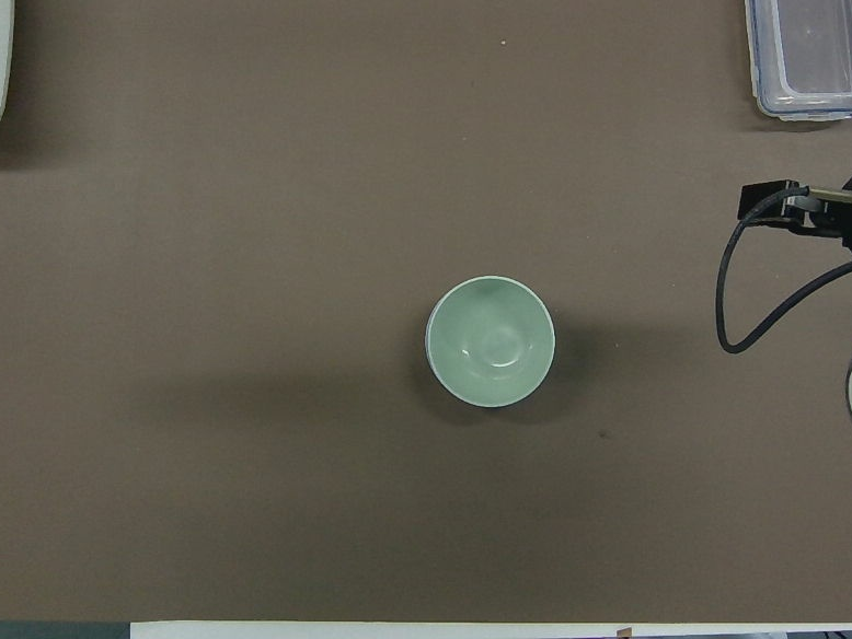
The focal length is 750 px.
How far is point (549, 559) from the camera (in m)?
0.817
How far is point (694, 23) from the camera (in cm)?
88.8
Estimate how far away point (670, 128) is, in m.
0.878
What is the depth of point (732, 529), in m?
0.820
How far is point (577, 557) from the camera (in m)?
0.817
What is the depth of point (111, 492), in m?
0.820
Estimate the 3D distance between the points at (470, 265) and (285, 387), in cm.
24.9
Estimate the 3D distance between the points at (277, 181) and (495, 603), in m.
0.530
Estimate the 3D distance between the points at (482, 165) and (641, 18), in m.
0.259
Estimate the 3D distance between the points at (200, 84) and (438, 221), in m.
0.324
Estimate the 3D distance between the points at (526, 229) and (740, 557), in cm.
42.9
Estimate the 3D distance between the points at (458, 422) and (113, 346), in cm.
39.7
